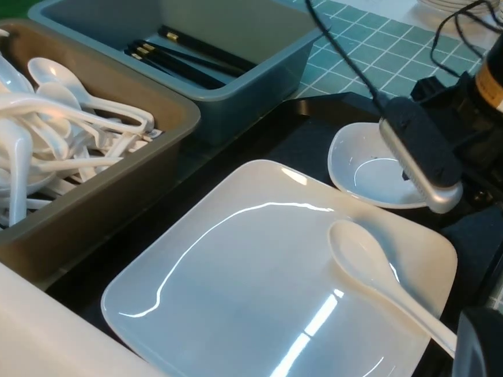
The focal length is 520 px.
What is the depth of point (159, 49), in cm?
70.9
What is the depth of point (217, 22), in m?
0.708
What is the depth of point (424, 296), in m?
0.433
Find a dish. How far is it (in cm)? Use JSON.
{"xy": [247, 317], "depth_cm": 42.0}
